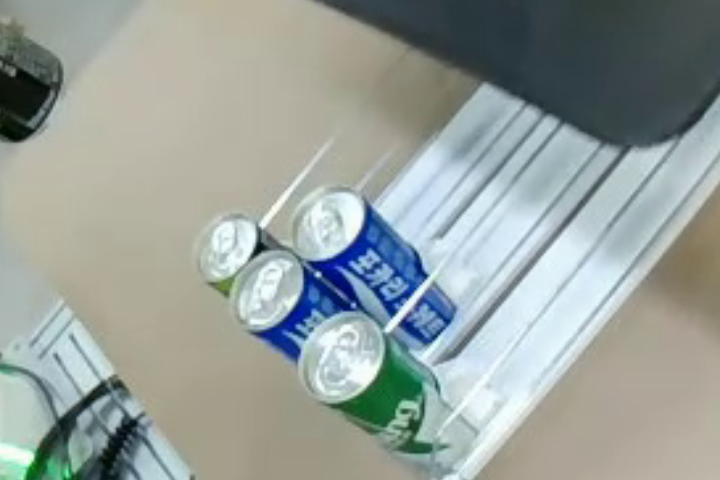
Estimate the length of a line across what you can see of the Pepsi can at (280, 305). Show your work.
Actual span: about 5.0 cm
Edges: (252, 334), (314, 272)
Apparent span = sqrt((314 - 252)^2 + (334 - 272)^2) = 88 px
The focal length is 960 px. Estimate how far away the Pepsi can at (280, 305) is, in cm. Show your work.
Depth = focal length * actual span / apparent span = 960 * 5.0 / 88 = 54.5 cm
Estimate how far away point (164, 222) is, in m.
0.872
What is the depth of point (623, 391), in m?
0.562
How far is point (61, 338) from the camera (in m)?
1.106
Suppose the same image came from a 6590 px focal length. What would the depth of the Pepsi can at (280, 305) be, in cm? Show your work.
Depth = focal length * actual span / apparent span = 6590 * 5.0 / 88 = 374.4 cm
